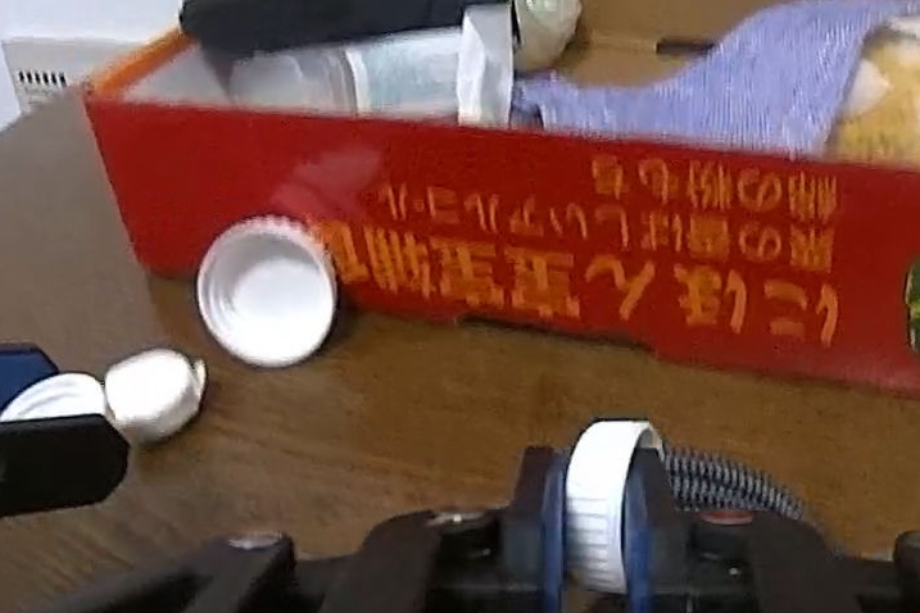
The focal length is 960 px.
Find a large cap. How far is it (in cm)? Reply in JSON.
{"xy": [268, 294], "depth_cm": 26.9}
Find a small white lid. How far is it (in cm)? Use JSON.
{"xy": [153, 395], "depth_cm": 24.1}
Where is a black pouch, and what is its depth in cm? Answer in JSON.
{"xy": [330, 5], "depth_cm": 29.4}
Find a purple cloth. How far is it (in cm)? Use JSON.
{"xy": [769, 77], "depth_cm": 30.6}
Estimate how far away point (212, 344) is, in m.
0.28
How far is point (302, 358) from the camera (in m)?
0.27
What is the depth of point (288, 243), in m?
0.26
